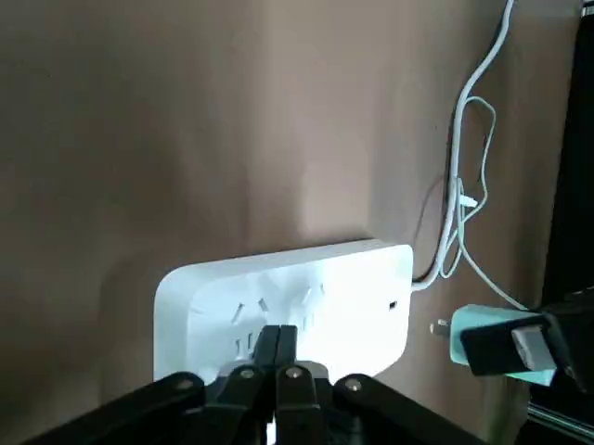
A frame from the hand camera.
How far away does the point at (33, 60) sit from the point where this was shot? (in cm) 10.9 centimeters
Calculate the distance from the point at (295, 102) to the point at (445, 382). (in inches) 16.1 inches
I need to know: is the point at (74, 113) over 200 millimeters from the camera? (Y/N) N
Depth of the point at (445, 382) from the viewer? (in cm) 44.8 centimeters
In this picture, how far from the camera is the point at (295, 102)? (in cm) 19.5 centimeters
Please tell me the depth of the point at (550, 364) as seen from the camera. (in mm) 188 millimeters
